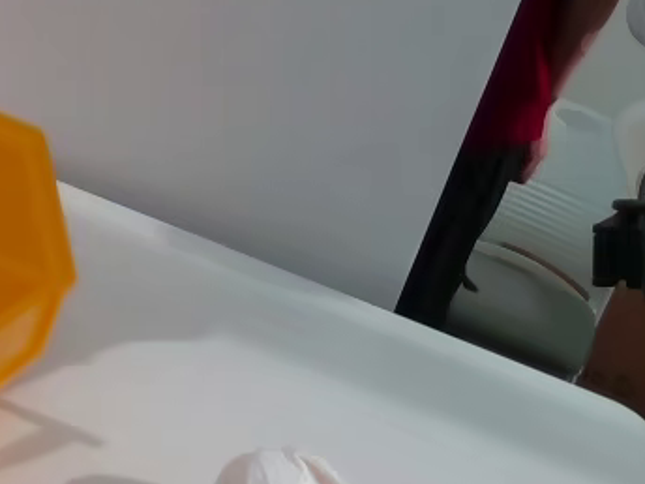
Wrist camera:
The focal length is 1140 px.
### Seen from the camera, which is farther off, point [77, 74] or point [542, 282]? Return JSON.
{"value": "point [542, 282]"}

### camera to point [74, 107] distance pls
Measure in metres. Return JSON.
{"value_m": 0.844}

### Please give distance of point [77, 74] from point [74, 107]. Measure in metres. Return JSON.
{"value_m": 0.025}

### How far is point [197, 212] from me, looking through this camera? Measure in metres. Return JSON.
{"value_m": 0.860}

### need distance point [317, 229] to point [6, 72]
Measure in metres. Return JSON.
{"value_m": 0.248}

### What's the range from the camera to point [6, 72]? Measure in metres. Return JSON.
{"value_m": 0.841}

